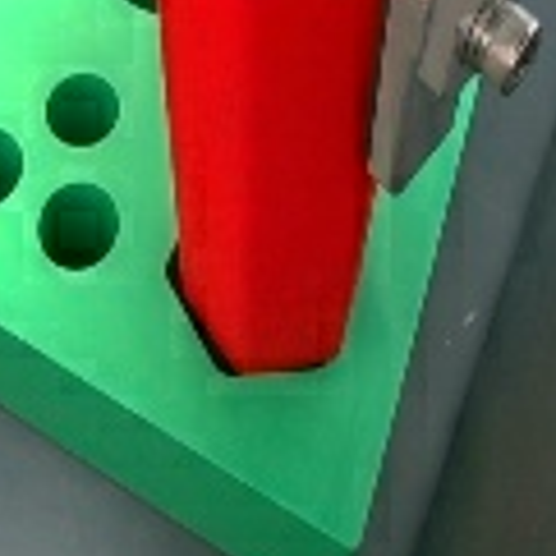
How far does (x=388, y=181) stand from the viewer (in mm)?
139

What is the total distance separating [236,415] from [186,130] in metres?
0.061

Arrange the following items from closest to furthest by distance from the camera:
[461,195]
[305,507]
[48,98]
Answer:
[305,507]
[48,98]
[461,195]

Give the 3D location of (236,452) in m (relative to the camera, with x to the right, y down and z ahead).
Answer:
(-0.010, 0.032, 0.181)

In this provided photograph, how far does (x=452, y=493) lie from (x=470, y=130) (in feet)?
0.405

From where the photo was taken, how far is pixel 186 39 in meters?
0.133

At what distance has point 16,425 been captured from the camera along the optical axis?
0.743 feet

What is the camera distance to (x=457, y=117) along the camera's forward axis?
233 mm

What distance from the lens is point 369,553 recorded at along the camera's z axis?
0.225 m

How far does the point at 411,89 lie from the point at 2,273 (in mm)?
120

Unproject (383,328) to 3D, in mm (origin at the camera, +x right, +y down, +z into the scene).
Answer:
(29, 10, 199)

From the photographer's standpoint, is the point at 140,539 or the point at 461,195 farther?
the point at 461,195

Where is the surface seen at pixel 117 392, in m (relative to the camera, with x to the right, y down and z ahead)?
(-0.040, 0.021, 0.182)

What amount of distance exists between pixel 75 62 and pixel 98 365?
0.079m

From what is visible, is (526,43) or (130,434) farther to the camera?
(130,434)

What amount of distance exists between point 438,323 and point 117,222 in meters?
0.119

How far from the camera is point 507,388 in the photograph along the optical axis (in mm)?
234

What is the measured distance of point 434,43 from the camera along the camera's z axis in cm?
11.6

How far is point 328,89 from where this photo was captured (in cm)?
13.0

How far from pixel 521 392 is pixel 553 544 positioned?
1.71 inches

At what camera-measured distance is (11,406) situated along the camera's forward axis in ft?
0.731

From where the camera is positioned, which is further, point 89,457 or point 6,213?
point 89,457

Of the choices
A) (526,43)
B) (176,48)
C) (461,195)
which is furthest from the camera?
(461,195)
